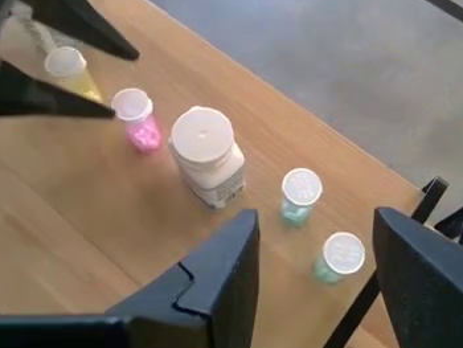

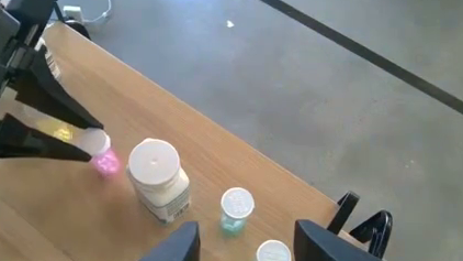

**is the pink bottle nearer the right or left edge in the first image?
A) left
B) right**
A) left

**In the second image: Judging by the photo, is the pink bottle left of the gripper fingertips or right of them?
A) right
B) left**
B) left

